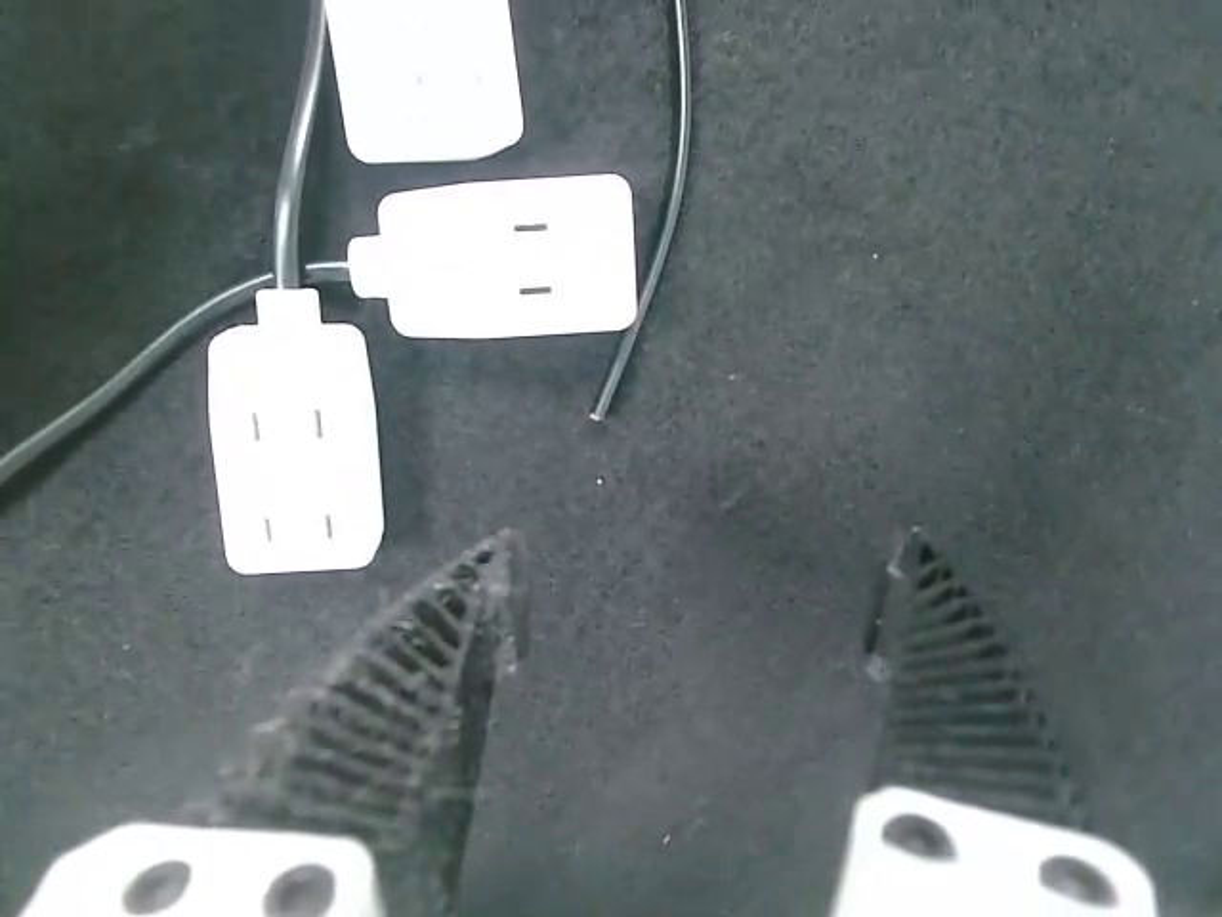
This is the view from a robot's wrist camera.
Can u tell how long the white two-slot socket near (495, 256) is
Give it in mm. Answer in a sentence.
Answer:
In real life, the white two-slot socket near (495, 256) is about 56 mm long.
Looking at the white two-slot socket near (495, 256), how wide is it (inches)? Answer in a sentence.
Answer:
The span of the white two-slot socket near (495, 256) from edge to edge is 1.2 in.
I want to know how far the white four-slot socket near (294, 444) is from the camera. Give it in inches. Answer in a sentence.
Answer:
The white four-slot socket near (294, 444) appears at a camera distance of 6.8 in.
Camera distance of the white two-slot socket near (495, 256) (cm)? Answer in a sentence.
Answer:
Looking through the camera, the white two-slot socket near (495, 256) is about 16.8 cm away.
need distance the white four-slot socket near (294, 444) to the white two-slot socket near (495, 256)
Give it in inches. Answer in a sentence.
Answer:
Between the white four-slot socket near (294, 444) and the white two-slot socket near (495, 256), the distance is 2.1 in.
